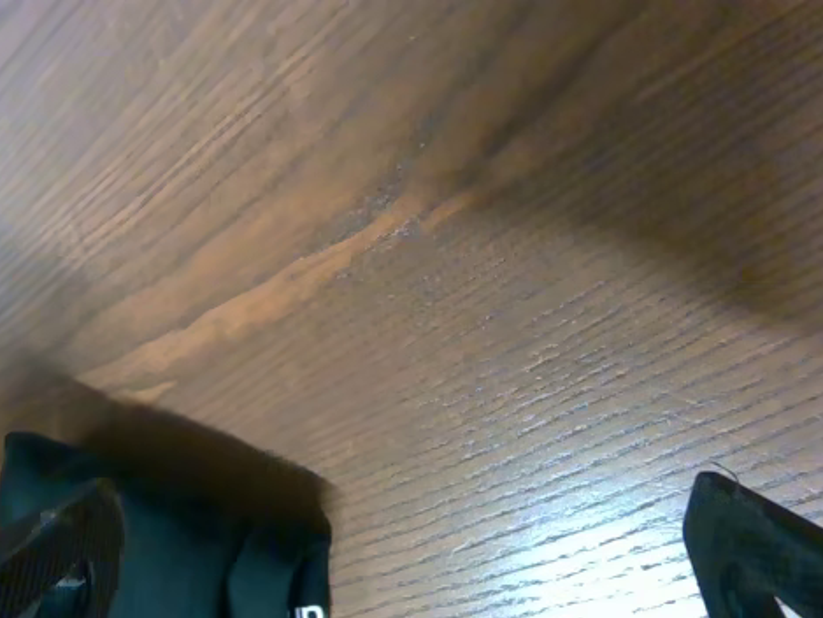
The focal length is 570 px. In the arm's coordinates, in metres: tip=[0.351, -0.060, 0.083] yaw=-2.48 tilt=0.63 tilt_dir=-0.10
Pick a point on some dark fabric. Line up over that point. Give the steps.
Dark fabric: at (223, 573)
Where the gripper would land: (542, 422)
Error right in the picture ≈ -0.116 m
Error up in the picture ≈ -0.066 m
Picture right, in the arm's axes = (cos(yaw), sin(yaw)) = (cos(-2.48), sin(-2.48)) = (-0.789, -0.614)
Picture up, in the arm's axes = (-sin(yaw), cos(yaw)) = (0.614, -0.789)
Move = error right × picture right + error up × picture up = -0.116 × (-0.789, -0.614) + (-0.066) × (0.614, -0.789) = (0.051, 0.123) m
Goal = tip + move = (0.351, -0.060) + (0.051, 0.123) = (0.402, 0.063) m
Distance to move = √(0.051² + 0.123²) = 0.133 m
Lined up before the move (within 0.02 m)? 0.133 ≥ 0.02, so no
